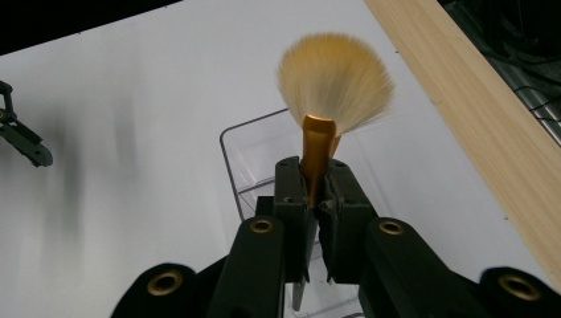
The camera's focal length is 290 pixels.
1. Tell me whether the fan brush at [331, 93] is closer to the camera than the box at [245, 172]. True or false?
true
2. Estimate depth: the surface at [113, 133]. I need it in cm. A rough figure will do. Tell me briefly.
The range from the camera to the surface at [113, 133] is 33 cm.
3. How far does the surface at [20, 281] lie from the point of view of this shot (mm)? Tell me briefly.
In camera coordinates, the surface at [20, 281] has a depth of 268 mm.
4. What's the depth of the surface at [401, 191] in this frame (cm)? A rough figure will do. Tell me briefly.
The surface at [401, 191] sits 27 cm from the camera.
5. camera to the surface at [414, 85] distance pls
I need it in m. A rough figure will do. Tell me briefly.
From the viewpoint of this photo, the surface at [414, 85] is 0.31 m away.
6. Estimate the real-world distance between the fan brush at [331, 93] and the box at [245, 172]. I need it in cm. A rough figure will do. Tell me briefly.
The Euclidean distance from the fan brush at [331, 93] to the box at [245, 172] measures 21 cm.
